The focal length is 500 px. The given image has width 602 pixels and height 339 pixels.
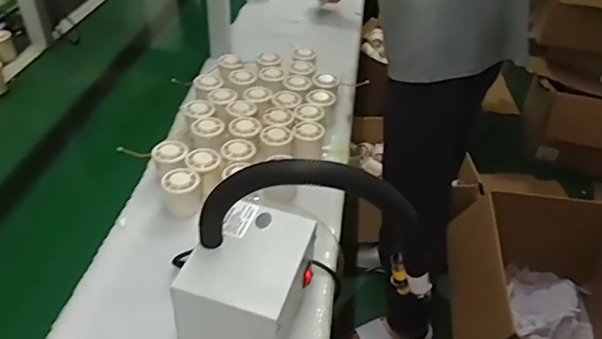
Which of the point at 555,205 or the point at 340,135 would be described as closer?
the point at 340,135

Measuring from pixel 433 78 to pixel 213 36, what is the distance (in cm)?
50.6

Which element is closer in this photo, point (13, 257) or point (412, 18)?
point (13, 257)

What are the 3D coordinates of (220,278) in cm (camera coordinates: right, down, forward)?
(-9.2, 12.4, 57.5)

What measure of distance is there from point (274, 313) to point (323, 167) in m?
0.167

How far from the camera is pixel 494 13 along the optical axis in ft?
3.128

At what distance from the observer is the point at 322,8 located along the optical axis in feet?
4.771

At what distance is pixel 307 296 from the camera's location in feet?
2.205

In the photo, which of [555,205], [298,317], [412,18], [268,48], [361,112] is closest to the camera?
[298,317]

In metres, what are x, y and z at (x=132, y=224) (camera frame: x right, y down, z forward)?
(-0.257, 0.085, 0.770)

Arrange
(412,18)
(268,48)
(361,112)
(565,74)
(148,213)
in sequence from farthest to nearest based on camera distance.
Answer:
(565,74), (361,112), (268,48), (412,18), (148,213)

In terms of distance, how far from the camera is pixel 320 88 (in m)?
1.009

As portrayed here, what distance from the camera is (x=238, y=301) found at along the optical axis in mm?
552

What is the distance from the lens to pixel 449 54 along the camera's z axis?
0.995 meters

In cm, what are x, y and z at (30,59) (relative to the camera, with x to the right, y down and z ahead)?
(-63.6, -25.8, 118.4)

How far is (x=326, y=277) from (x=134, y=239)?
292mm

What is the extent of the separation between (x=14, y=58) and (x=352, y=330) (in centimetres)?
113.4

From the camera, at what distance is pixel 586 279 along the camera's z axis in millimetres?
1701

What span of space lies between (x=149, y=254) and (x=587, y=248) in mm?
1462

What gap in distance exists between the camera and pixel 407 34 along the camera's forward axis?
1.016 metres

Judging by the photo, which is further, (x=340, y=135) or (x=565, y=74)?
(x=565, y=74)

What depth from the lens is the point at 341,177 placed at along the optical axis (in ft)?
1.769

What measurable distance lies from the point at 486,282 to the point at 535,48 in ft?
4.398
